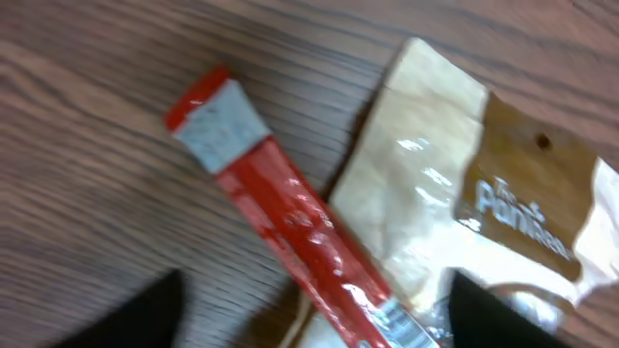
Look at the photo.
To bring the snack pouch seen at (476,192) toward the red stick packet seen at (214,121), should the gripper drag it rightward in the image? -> no
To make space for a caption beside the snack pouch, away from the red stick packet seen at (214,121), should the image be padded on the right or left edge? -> right
